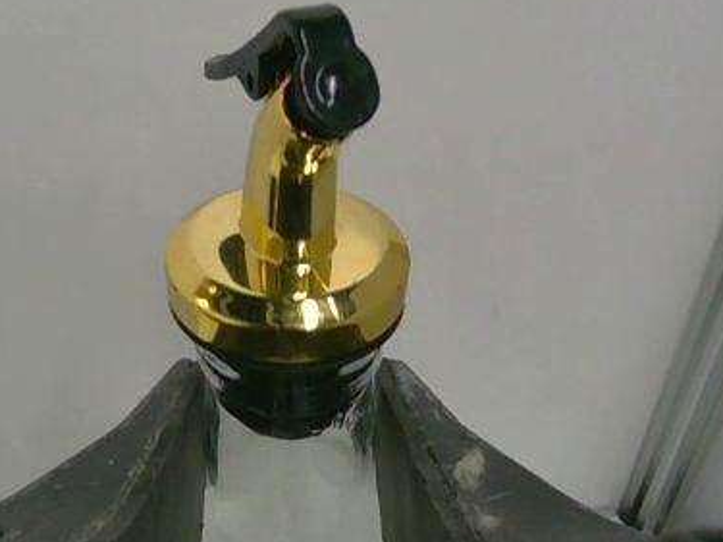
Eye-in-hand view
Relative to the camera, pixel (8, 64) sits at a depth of 33.0 centimeters.
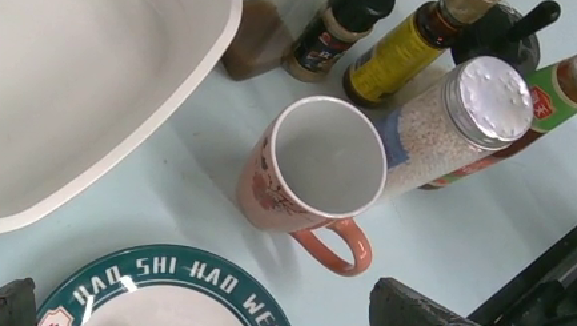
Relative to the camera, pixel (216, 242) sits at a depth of 42.8 centimeters.
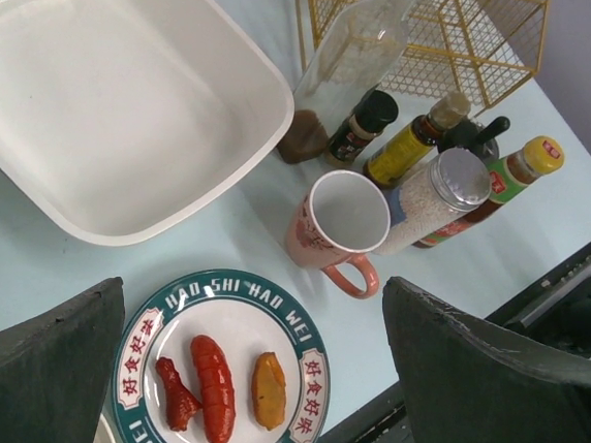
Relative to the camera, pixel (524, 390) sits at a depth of 7.4 centimeters.
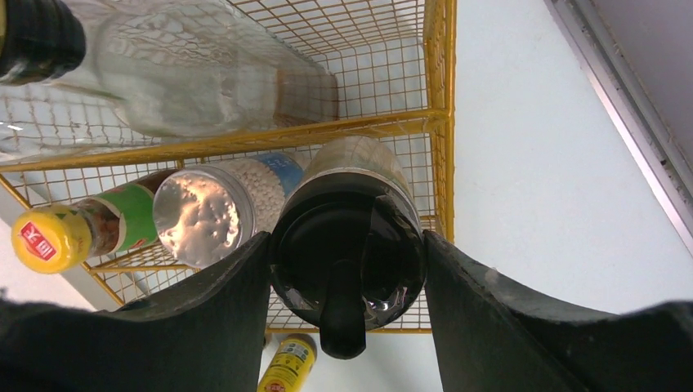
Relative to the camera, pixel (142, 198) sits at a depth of 21.1 centimeters.
